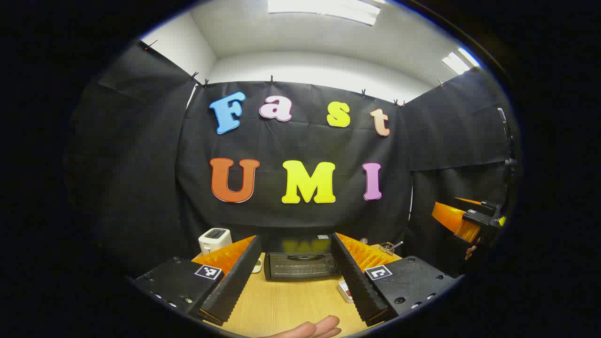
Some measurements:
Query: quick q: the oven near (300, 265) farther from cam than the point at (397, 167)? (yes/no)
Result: no
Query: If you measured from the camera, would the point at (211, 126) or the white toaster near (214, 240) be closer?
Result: the white toaster near (214, 240)
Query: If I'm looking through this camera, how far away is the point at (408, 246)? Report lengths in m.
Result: 0.770 m
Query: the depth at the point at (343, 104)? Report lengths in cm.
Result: 96.2 cm
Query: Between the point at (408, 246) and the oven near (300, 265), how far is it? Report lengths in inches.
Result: 35.9 in
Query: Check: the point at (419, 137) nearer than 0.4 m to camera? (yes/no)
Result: no
